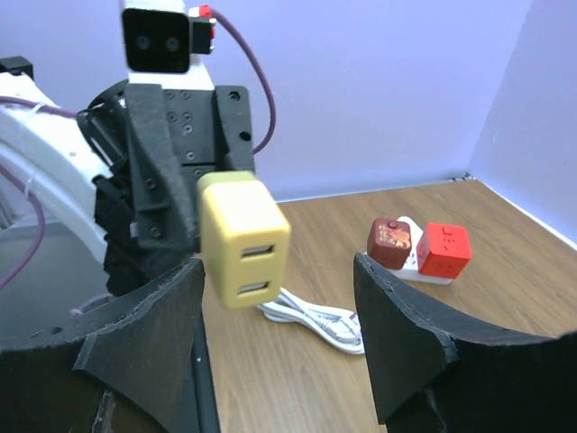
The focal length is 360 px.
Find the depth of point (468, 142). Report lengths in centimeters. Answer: 88.5 cm
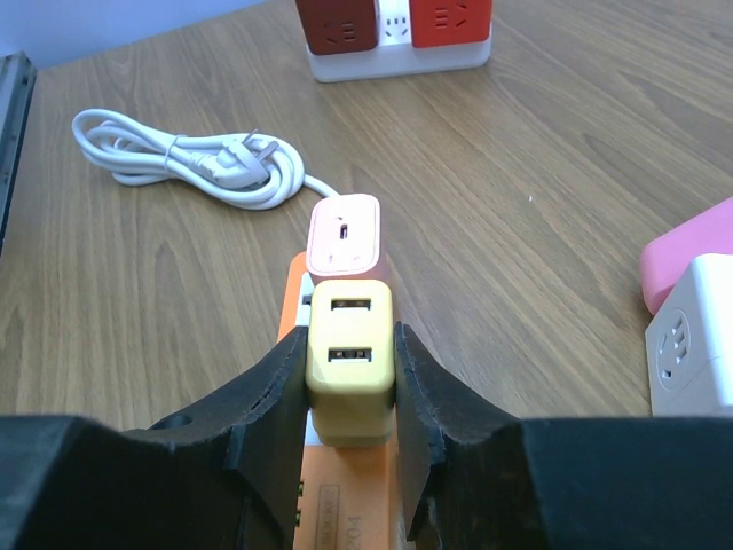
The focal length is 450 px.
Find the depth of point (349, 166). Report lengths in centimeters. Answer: 31.2 cm
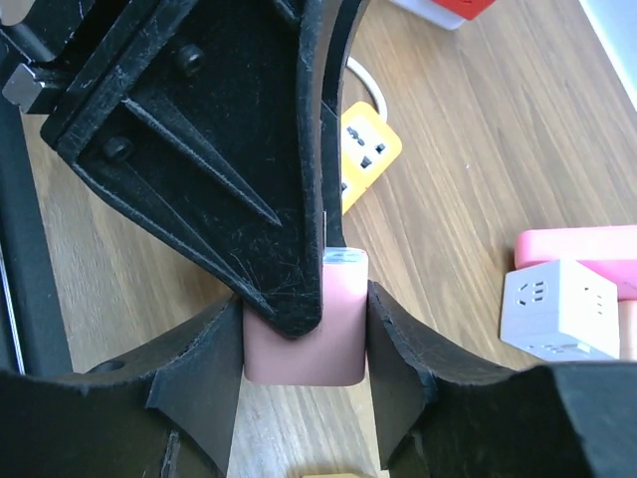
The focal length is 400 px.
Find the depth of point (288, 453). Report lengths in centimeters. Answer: 22.3 cm
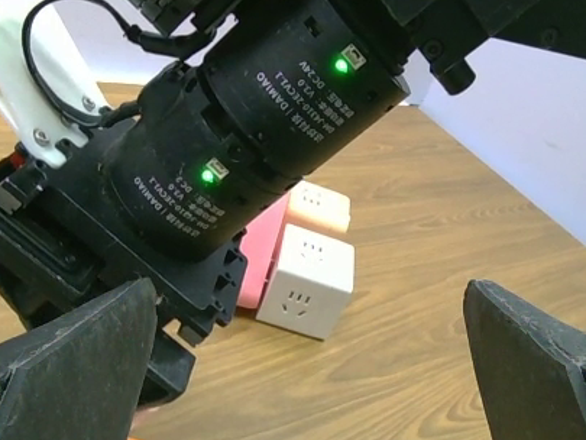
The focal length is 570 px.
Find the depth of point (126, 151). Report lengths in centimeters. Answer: 20.0 cm
